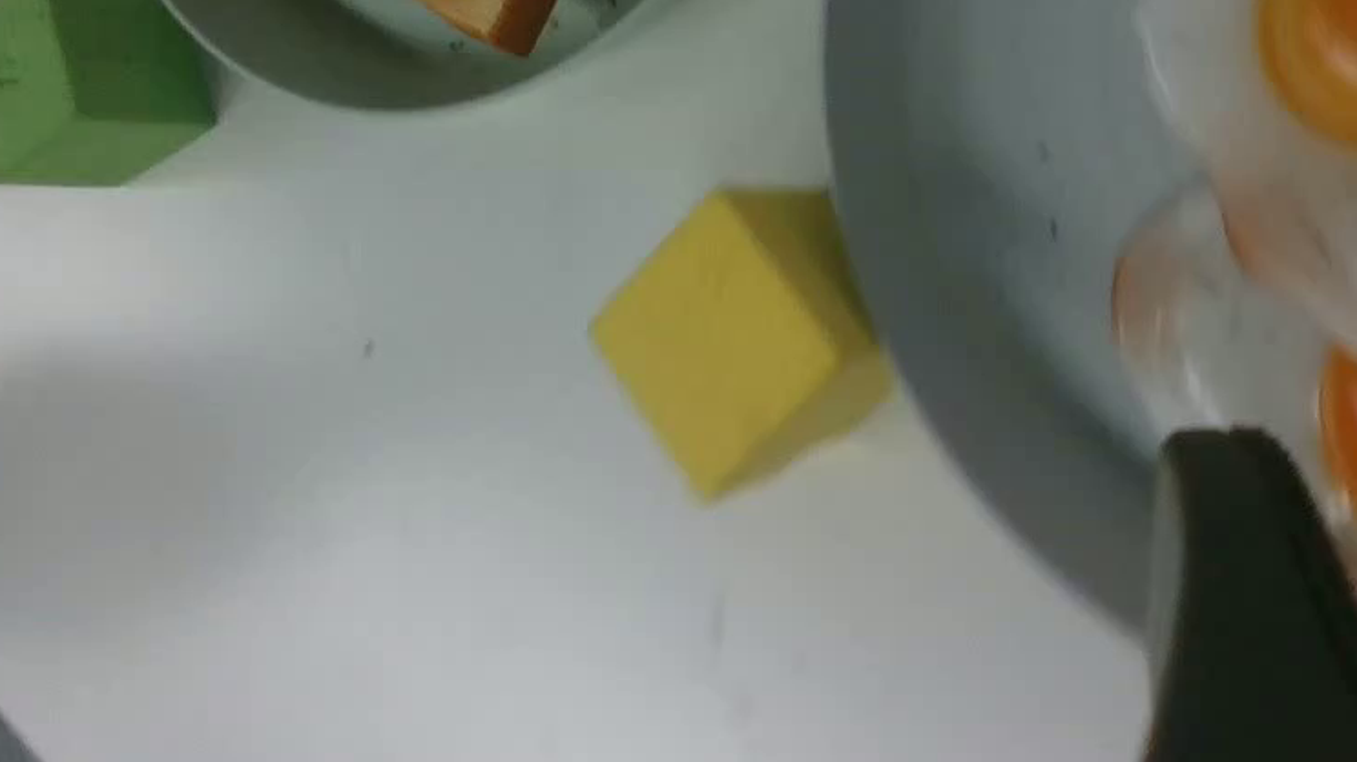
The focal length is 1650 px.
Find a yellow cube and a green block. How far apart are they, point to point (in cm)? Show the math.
Yellow cube: pixel (730, 332), depth ≈ 27.0 cm
Green block: pixel (73, 59), depth ≈ 35.1 cm
Difference in the image plane ≈ 15.1 cm
Depth difference = 35.1 - 27.0 = 8.1 cm
Total distance = √(difference in the image plane² + depth difference²) = √(15.1² + 8.1²) = 17.1 cm
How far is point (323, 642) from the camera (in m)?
0.355
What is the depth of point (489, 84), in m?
0.333
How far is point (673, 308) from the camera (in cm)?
27.5
